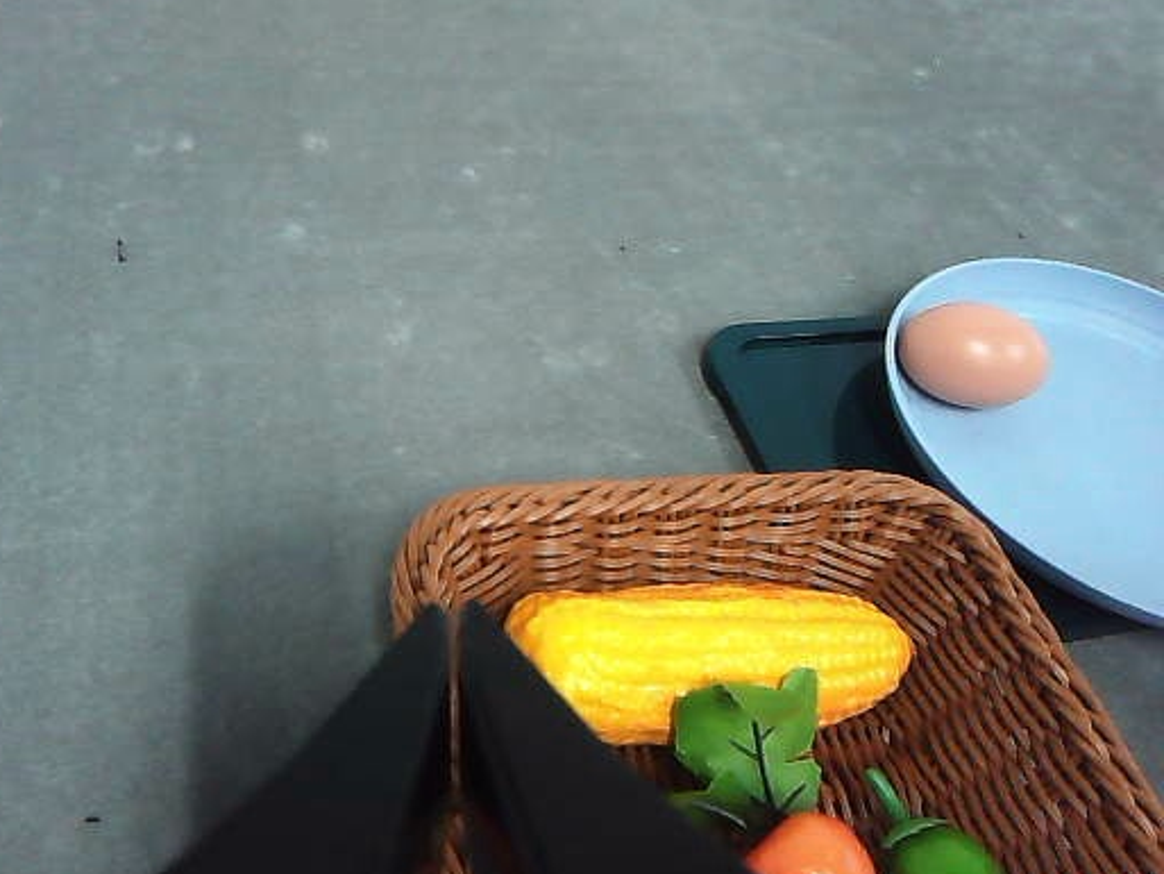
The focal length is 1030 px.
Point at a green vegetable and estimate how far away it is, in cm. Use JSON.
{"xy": [743, 734], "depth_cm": 29.4}
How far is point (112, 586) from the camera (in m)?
0.359
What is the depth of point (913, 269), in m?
0.544
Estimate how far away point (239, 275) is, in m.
0.474
